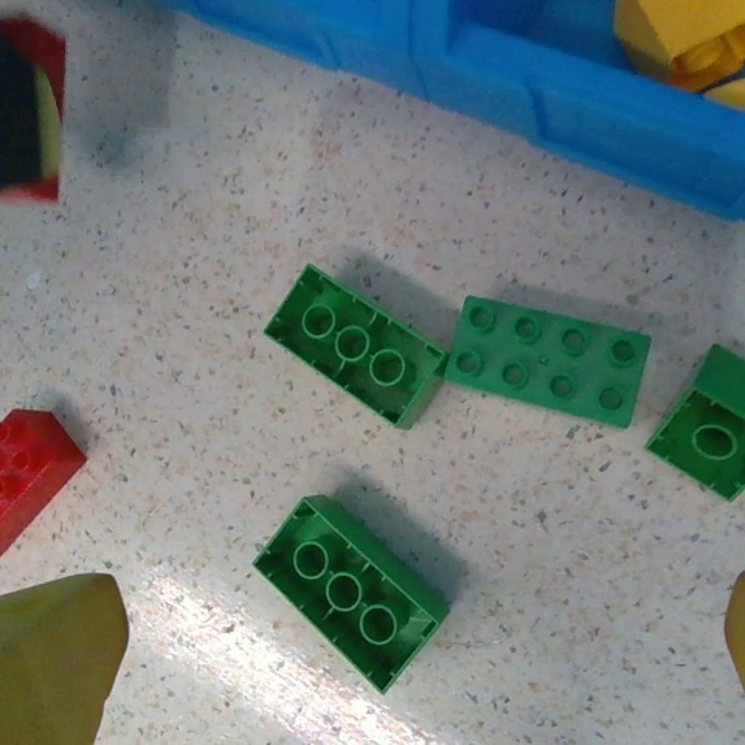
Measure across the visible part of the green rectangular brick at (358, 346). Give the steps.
True span ≈ 3.1 cm
Opposite edges: (335, 381), (383, 311)
Apparent span = √((383 − 335)² + (381 − 311)²) = 85 px
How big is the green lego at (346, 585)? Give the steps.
True span ≈ 6.4 cm
Opposite edges: (282, 526), (418, 651)
Apparent span = √((418 − 282)² + (651 − 526)²) = 185 px
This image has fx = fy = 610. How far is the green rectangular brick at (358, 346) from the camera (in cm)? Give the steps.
Distance from the camera = focal length × true span ÷ apparent span = 610 × 3.1 ÷ 85 = 22.2 cm
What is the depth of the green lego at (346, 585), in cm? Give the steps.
Distance from the camera = focal length × true span ÷ apparent span = 610 × 6.4 ÷ 185 = 21.1 cm
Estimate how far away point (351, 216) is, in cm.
24.9
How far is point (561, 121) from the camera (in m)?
0.193
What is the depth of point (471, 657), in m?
0.215
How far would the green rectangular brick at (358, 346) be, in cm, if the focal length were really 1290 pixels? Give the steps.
Distance from the camera = focal length × true span ÷ apparent span = 1290 × 3.1 ÷ 85 = 47.0 cm
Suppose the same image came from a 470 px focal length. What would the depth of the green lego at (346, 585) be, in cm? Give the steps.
Distance from the camera = focal length × true span ÷ apparent span = 470 × 6.4 ÷ 185 = 16.3 cm
